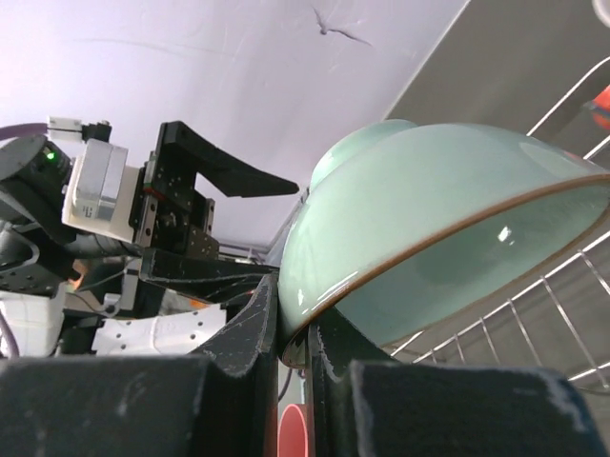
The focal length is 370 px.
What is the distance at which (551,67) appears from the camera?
29.7 cm

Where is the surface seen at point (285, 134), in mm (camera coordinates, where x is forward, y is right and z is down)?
(656, -34, -170)

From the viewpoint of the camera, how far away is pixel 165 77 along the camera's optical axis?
21.81 inches

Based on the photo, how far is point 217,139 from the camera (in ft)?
2.15

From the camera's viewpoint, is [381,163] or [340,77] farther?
[340,77]

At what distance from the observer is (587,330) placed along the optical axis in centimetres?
23.7

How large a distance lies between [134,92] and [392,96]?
15.89 inches

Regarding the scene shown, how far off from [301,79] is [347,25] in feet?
0.34

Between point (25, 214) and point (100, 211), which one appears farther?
point (25, 214)

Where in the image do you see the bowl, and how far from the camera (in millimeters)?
(429, 210), 84 millimeters

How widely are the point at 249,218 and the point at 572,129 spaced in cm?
66.1

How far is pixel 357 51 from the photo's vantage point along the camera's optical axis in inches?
21.20

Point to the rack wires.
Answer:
[534,333]

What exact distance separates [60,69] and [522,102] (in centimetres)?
59.3

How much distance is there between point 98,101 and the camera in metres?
0.58

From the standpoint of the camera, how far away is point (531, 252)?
15.0 cm

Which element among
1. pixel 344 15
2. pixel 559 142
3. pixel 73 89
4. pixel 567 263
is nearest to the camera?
pixel 567 263

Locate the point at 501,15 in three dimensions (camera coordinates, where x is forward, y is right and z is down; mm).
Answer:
(357, 191, -209)

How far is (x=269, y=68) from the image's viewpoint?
0.55m
